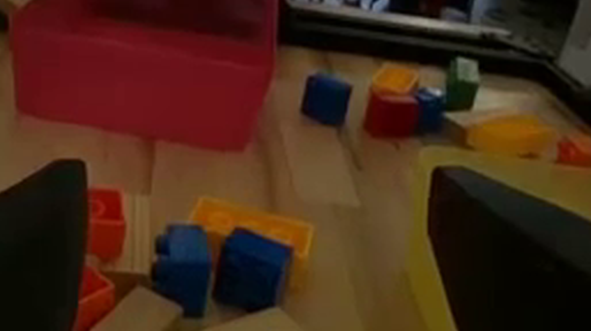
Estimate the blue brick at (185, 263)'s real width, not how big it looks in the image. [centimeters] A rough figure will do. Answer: 3
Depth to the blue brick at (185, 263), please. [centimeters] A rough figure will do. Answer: 34
